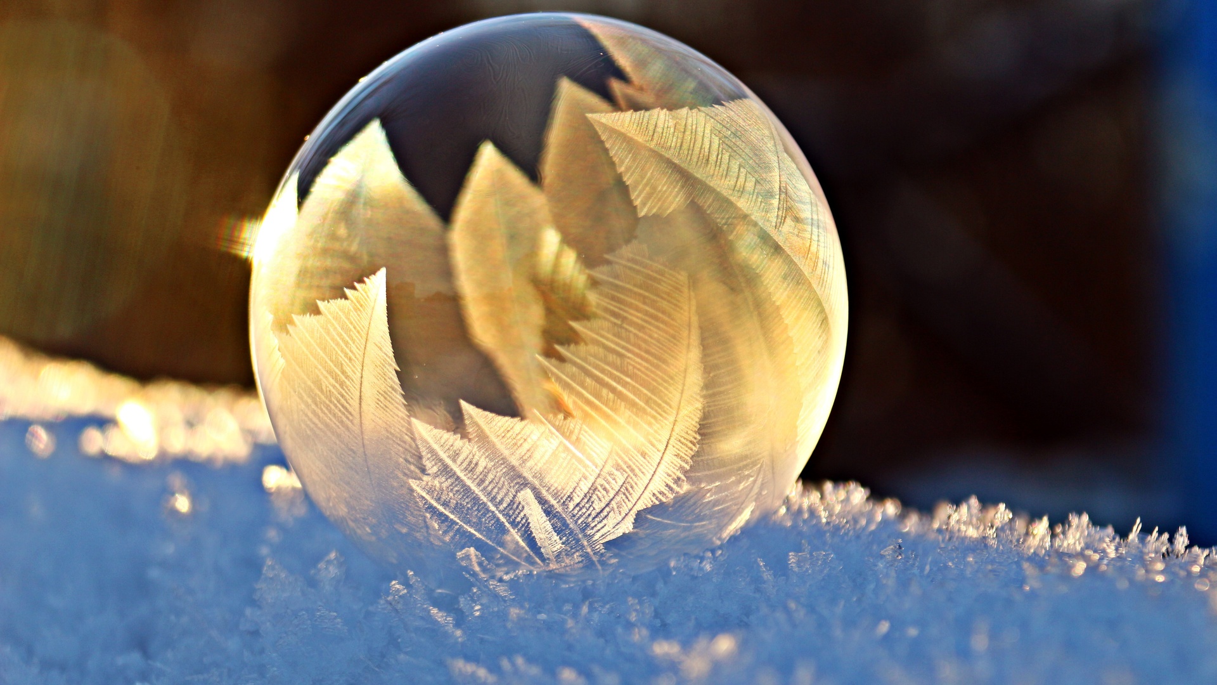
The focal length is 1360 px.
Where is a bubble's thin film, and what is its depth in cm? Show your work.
Position in the image: (547, 301)
Opposite edges: (256, 345), (840, 262)
Size in the image = √((840 − 256)² + (345 − 262)²) = 590 px
Physical size ≈ 6.9 cm
Depth = focal length × physical size / size in the image = 1360 × 6.9 / 590 = 15.9 cm
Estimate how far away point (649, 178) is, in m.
0.156
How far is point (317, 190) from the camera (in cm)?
16.5
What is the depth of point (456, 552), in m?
0.165
